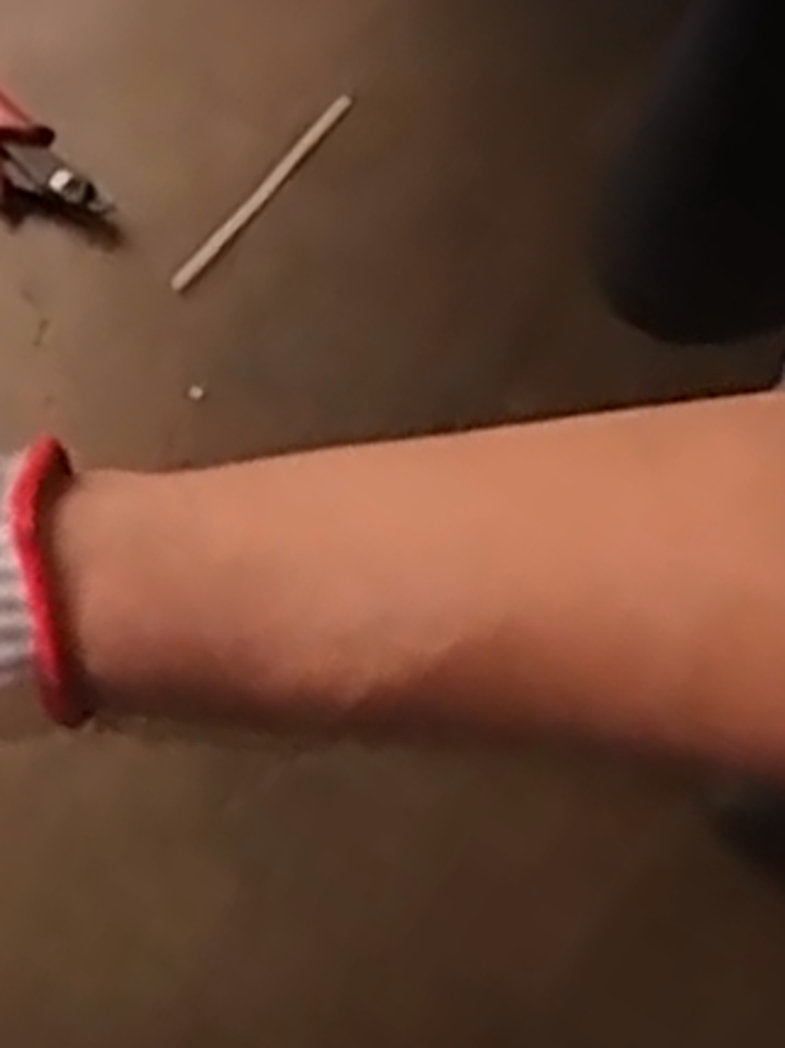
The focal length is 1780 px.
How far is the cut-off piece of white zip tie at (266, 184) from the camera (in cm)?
58.2
